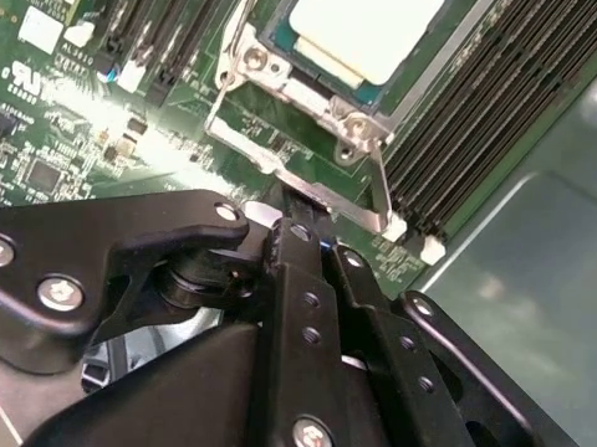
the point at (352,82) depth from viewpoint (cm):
18
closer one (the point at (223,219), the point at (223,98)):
point at (223,219)
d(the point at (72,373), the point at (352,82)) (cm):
15
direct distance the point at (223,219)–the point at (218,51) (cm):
10
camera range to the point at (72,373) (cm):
7
